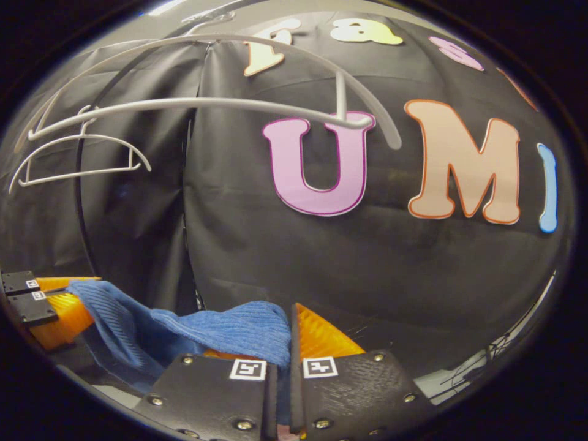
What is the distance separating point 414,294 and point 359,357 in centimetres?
43.2

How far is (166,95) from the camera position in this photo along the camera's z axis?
1.512 ft

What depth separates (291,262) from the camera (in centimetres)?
48.2

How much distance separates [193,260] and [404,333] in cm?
69.0

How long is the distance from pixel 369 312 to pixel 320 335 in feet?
1.360

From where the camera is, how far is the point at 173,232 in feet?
1.785

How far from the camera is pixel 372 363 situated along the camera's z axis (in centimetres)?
5.6

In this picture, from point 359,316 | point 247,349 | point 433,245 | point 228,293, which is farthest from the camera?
point 228,293

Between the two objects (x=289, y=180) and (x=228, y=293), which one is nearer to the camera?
(x=289, y=180)

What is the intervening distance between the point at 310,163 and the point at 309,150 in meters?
0.036

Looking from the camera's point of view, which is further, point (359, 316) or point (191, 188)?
point (191, 188)

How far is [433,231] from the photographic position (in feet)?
1.146

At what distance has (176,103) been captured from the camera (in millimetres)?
82

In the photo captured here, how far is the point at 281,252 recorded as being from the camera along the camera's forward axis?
490 mm

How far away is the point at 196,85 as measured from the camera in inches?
21.84

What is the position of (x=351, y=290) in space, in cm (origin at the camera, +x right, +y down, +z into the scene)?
(14.2, 19.1, 43.3)

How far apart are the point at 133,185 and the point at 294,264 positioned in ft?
1.692

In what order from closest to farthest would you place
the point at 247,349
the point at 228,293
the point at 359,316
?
the point at 247,349 → the point at 359,316 → the point at 228,293

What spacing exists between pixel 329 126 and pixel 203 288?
0.663 metres

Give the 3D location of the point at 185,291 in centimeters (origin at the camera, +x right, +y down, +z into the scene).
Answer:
(-36.9, 27.6, 56.0)

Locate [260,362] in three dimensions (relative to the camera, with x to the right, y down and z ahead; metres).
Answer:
(-0.013, 0.069, 0.062)

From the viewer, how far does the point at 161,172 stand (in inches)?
19.31

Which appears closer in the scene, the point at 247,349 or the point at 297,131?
the point at 247,349
